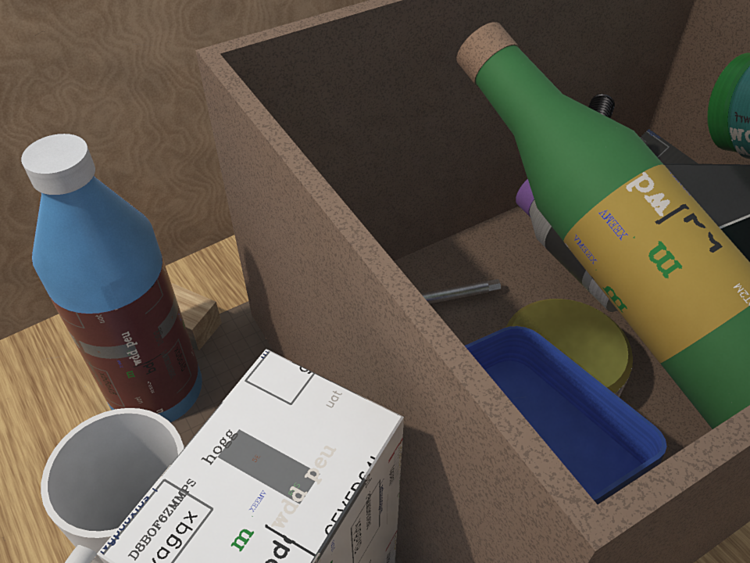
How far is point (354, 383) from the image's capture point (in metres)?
0.344

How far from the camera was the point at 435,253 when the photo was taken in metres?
0.565

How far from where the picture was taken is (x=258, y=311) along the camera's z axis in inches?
19.45

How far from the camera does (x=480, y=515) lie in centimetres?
25.9

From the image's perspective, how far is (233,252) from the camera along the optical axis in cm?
57.0

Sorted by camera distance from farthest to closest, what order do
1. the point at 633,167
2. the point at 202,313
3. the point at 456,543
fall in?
the point at 202,313 > the point at 633,167 > the point at 456,543

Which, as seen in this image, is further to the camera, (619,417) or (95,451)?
(619,417)

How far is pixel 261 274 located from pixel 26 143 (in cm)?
50.2

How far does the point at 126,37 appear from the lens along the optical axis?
780 millimetres

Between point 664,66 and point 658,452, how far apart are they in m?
0.358

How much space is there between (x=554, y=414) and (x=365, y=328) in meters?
0.173

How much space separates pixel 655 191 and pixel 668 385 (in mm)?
211

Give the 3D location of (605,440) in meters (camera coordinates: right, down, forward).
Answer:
(0.131, 0.091, 0.398)

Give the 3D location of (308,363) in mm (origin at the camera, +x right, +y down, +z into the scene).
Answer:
(-40, 49, 417)

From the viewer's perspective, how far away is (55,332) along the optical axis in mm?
516

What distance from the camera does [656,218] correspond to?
316 millimetres

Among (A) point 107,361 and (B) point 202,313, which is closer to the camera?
(A) point 107,361
